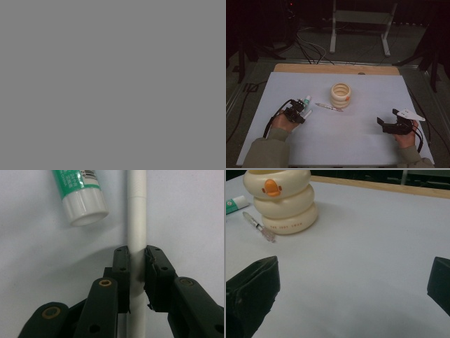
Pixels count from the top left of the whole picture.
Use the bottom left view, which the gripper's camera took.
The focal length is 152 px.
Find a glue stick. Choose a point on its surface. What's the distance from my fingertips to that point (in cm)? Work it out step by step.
Where the fingertips would meet: pixel (136, 263), depth: about 11.2 cm
Glue stick: pixel (79, 194), depth: about 8.0 cm
Forward = object depth - fingertip depth = 8.0 - 11.2 = -3.2 cm
Right of the fingertips: about -3.3 cm
Down from the fingertips: about -3.8 cm
Total distance = sqrt(forward^2 + right^2 + down^2) = sqrt((-3.2)^2 + (-3.3)^2 + (-3.8)^2) = 6.0 cm
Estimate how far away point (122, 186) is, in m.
0.105
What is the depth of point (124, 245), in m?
0.105
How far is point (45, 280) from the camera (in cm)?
10.5
